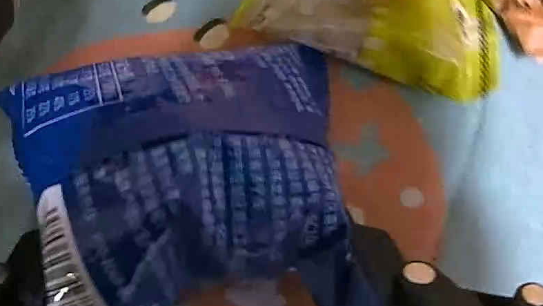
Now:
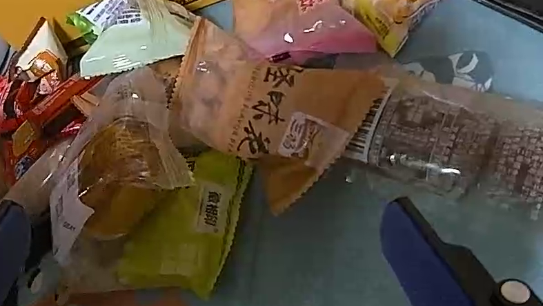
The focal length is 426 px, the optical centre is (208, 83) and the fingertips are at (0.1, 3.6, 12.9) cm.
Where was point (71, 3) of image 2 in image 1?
out of view
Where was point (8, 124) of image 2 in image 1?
out of view
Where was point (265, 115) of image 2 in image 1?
out of view
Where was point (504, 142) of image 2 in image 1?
out of view
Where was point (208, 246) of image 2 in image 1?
[470, 54]
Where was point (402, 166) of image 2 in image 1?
out of view
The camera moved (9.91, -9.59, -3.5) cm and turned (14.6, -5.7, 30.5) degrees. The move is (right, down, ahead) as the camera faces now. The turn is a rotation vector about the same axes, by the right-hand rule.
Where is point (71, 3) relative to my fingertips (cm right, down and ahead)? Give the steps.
In image 1: out of view, so can't triangulate
Depth ≈ 30.8 cm
Right of the camera ≈ -10.4 cm
Down from the camera ≈ -6.1 cm
From the fingertips = (right, down, depth) - fingertips = (-10.4, -6.1, 30.8) - (0.1, 3.6, 12.9) = (-10.5, -9.7, 17.9) cm
Between the fingers? no
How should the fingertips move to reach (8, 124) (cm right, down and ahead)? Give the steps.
In image 1: out of view, so can't triangulate
Depth ≈ 31.3 cm
Right of the camera ≈ -16.0 cm
Down from the camera ≈ 3.3 cm
From the fingertips = (right, down, depth) - fingertips = (-16.0, 3.3, 31.3) - (0.1, 3.6, 12.9) = (-16.1, -0.3, 18.4) cm
Between the fingers? no
